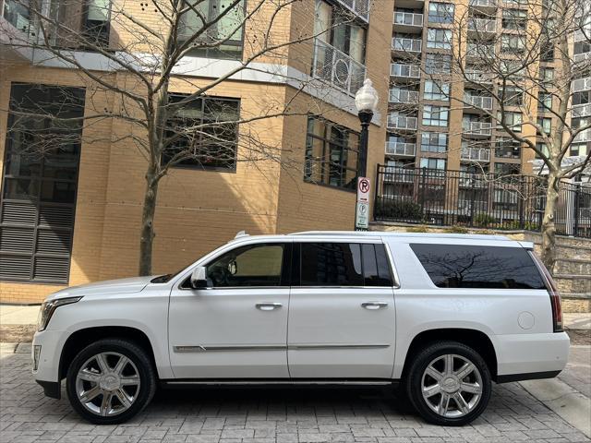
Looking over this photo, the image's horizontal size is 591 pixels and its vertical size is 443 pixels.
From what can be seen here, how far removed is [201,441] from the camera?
13.6 feet

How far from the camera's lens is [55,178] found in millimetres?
10672

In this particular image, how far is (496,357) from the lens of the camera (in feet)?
15.1

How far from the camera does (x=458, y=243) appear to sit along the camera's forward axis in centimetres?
482

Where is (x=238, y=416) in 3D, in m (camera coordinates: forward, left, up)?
(4.69, 0.55, -1.88)

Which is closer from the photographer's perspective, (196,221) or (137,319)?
(137,319)

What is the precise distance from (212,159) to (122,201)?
2404 mm

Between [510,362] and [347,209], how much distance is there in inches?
327

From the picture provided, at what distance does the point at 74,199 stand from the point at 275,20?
5.97 meters

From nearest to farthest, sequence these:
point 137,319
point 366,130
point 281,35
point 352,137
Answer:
1. point 137,319
2. point 366,130
3. point 281,35
4. point 352,137

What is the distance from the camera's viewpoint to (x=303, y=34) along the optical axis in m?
11.1

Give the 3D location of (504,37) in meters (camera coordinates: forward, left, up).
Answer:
(9.64, -4.14, 3.65)

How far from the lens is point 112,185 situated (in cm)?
1047

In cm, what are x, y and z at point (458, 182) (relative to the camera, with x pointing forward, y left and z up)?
(1471, -493, 119)

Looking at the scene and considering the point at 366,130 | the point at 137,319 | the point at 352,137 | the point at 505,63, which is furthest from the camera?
the point at 352,137

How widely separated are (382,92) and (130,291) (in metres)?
11.5

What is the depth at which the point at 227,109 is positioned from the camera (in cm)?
1086

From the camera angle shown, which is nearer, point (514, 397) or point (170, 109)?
point (514, 397)

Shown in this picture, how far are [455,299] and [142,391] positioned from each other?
3041 mm

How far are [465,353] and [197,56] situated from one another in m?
8.71

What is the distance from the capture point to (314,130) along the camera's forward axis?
12.1m

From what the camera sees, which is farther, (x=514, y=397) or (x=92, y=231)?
(x=92, y=231)

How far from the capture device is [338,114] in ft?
41.0
